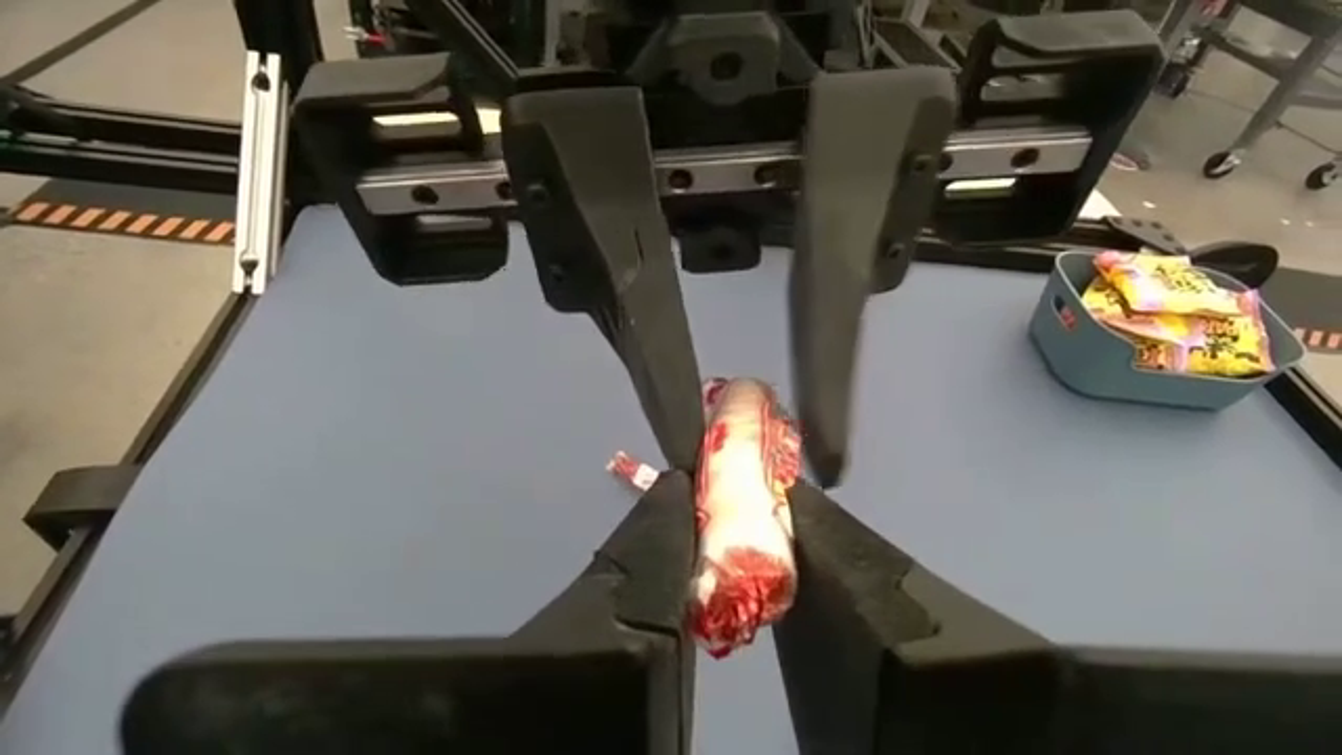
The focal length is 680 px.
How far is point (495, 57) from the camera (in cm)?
44.4
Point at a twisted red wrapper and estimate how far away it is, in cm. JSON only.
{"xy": [743, 588], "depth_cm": 7.9}
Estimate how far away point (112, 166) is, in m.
0.477
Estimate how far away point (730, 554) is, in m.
0.082
